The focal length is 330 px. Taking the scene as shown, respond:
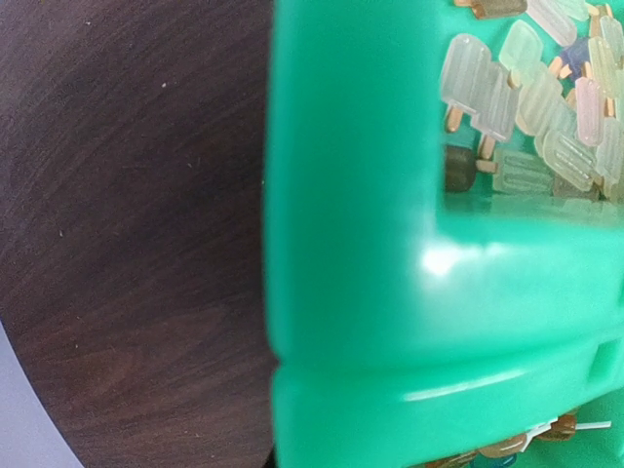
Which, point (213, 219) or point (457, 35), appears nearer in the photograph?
point (457, 35)

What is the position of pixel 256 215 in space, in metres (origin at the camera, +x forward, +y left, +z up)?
(0.172, 0.033, 0.015)

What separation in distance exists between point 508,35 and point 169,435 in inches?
11.89

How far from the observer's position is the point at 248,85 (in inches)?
6.47

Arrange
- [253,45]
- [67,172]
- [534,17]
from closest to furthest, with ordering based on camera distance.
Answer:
[534,17] → [253,45] → [67,172]

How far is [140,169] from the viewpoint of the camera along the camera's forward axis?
0.577ft

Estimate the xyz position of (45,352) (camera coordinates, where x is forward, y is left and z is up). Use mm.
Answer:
(204, 237, -94)

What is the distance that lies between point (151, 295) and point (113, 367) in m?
0.074

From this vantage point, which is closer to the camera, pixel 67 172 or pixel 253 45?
pixel 253 45

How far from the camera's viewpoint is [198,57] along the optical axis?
0.541 ft

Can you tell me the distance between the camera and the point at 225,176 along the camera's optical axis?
6.74 inches

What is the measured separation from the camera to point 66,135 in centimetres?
18.0

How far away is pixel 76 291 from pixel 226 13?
21.3cm

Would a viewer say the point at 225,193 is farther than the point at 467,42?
Yes

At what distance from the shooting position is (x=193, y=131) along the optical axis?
6.70 inches

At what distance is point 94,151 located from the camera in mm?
178

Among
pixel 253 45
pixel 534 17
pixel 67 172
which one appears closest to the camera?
pixel 534 17

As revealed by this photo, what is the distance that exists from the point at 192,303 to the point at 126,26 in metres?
0.197

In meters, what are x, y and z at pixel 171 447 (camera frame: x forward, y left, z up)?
(0.198, 0.112, -0.153)

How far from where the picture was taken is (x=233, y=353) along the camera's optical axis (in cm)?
18.2

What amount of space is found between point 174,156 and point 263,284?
0.090 meters

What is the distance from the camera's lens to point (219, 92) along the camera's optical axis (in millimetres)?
166

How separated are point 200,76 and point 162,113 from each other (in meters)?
0.032
